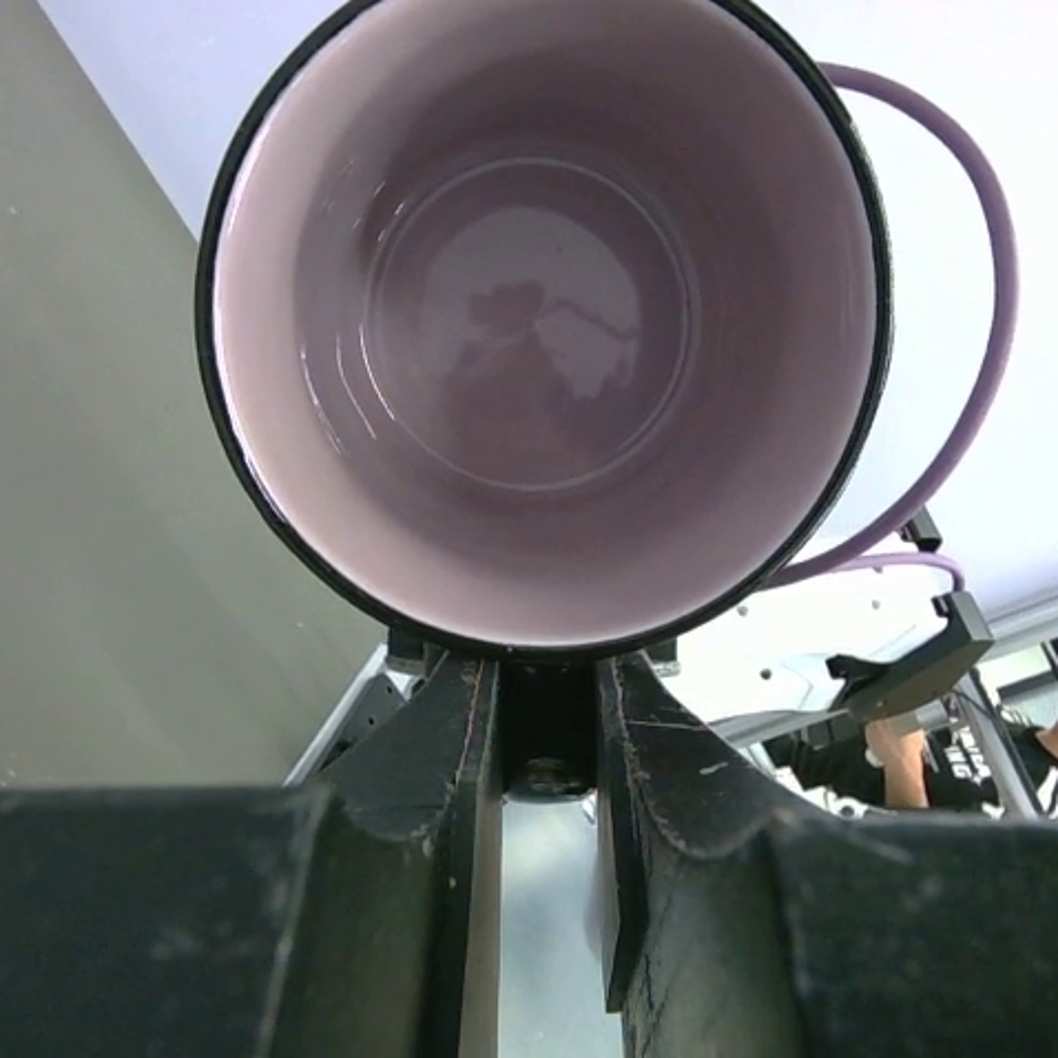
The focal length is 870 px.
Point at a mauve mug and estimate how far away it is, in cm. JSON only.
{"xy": [543, 284], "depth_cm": 14.4}
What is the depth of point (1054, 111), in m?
0.62
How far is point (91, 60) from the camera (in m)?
0.69
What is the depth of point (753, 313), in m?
0.13
